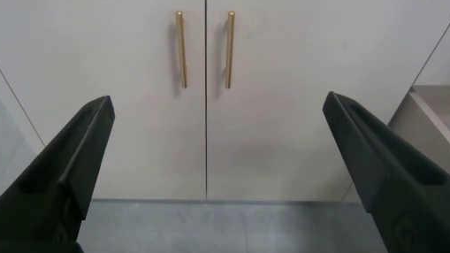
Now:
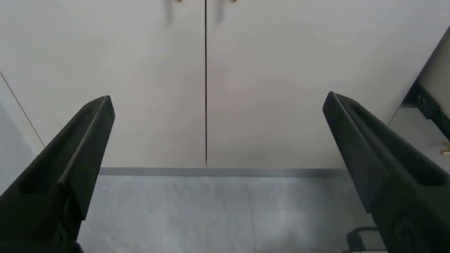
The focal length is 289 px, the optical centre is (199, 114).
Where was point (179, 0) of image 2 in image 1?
[184, 86]
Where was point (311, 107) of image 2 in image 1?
[295, 155]
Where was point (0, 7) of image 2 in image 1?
[40, 86]
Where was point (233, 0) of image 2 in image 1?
[228, 86]
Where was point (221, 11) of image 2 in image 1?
[219, 91]
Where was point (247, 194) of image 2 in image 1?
[242, 220]
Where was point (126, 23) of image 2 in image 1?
[142, 98]
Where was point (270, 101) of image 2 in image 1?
[260, 151]
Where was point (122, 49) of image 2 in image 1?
[137, 115]
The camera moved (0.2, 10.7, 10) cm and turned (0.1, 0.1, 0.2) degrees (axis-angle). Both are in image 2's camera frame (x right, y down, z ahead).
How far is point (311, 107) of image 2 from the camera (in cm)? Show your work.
Match in image 1: (295, 155)
Lens distortion: small
Corrected for the turn = (295, 155) rotated by (-0.1, -0.1, -0.2) degrees = (295, 155)
Shift in y = 155 − 107 = 48 px
Pixels from centre = 155 − 114 = 41 px
Depth = (focal length × move down − pixels from centre × move ahead) / shift = (289 × 10.7 − 41 × 10) / 48 = (3092.3 − 410) / 48 = 2682.3 / 48 = 55.9 cm
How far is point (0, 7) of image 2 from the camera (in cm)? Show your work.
Match in image 1: (40, 86)
Lens distortion: small
Corrected for the turn = (40, 86) rotated by (-0.1, -0.1, -0.2) degrees = (39, 87)
Shift in y = 87 − 7 = 80 px
Pixels from centre = 87 − 114 = -27 px
Depth = (focal length × move down − pixels from centre × move ahead) / shift = (289 × 10.7 − (-27) × 10) / 80 = (3092.3 − (-270)) / 80 = 3362.3 / 80 = 42.0 cm
